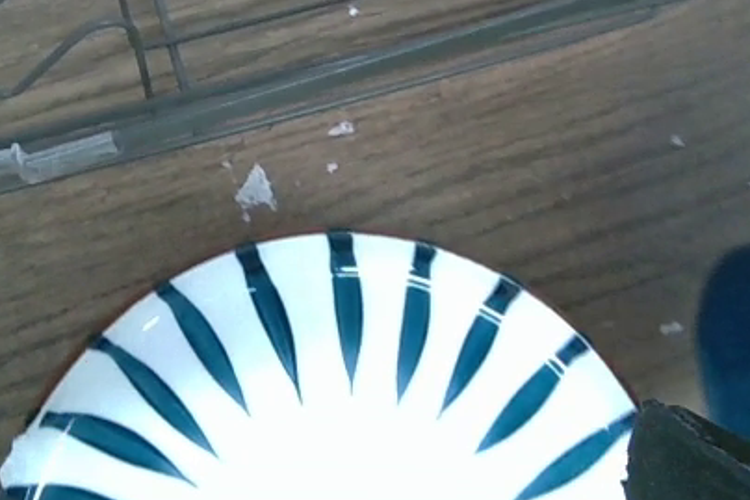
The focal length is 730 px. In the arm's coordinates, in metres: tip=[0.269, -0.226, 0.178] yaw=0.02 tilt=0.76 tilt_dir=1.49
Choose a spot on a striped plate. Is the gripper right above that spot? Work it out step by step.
Striped plate: at (338, 428)
Where the gripper would land: (247, 440)
Gap right in the image ≈ 0.028 m
Gap up in the image ≈ 0.003 m
Image right, in the arm's axes = (cos(yaw), sin(yaw)) = (cos(0.02), sin(0.02)) = (1.000, 0.020)
Image up, in the arm's axes = (-sin(yaw), cos(yaw)) = (-0.020, 1.000)
Move = gap right × image right + gap up × image up = 0.028 × (1.000, 0.020) + 0.003 × (-0.020, 1.000) = (0.028, 0.004) m
Goal = tip + move = (0.269, -0.226) + (0.028, 0.004) = (0.297, -0.222) m
Distance to move = √(0.028² + 0.004²) = 0.028 m
Lined up (within 0.02 m)? 0.028 ≥ 0.02, so no
